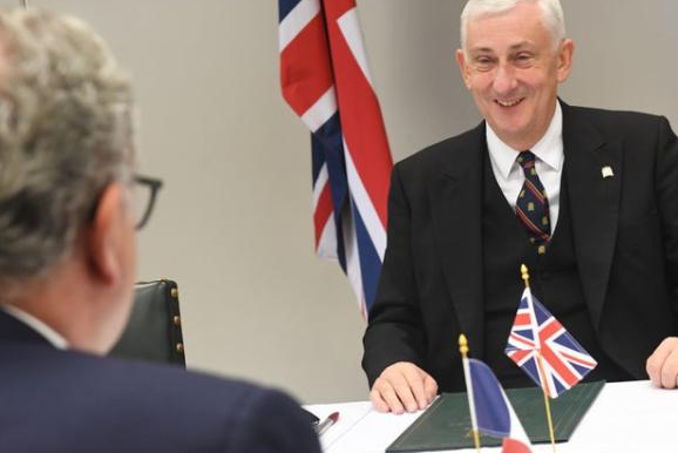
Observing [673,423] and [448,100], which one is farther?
[448,100]

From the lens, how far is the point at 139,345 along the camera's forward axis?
2.58 meters

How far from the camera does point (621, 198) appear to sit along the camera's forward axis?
10.2ft

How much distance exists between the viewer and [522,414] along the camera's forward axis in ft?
7.80

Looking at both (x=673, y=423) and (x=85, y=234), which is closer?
(x=85, y=234)

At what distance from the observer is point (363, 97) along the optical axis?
4.05 meters

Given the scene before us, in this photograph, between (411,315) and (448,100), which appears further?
(448,100)

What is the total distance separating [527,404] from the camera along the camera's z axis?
247 centimetres

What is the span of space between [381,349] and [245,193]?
185 centimetres

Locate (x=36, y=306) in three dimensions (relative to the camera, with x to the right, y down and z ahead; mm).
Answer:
(-236, 63, 972)

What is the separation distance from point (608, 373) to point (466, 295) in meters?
0.39

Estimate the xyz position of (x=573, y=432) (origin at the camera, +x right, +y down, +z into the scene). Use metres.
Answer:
(0.41, 0.36, 2.20)

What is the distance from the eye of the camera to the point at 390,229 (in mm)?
3312

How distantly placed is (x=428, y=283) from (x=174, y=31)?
1946 mm

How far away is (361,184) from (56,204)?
315 cm

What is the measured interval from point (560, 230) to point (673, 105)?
4.37ft

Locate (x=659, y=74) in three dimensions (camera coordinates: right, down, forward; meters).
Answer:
(1.07, -0.51, 4.25)

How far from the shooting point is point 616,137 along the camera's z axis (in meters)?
3.16

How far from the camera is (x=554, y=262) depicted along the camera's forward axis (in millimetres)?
3119

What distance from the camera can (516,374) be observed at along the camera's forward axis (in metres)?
3.01

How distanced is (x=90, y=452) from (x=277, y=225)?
387cm

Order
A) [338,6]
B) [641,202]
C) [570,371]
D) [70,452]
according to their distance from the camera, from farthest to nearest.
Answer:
[338,6]
[641,202]
[570,371]
[70,452]

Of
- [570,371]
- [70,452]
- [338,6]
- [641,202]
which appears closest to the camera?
[70,452]
